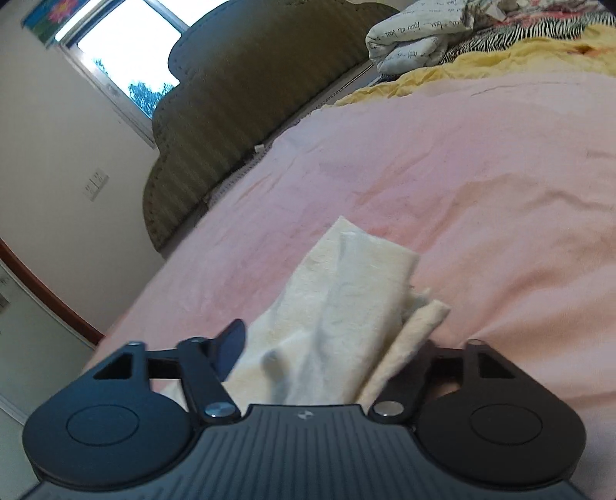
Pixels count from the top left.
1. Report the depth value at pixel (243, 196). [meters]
Around 0.578 meters.
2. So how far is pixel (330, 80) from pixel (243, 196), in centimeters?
Around 122.2 centimeters.
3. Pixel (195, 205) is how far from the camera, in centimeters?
Around 141.1 centimeters.
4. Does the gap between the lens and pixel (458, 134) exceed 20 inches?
No.
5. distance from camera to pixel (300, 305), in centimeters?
Around 15.5 centimeters.
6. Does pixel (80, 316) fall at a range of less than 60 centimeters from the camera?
No.
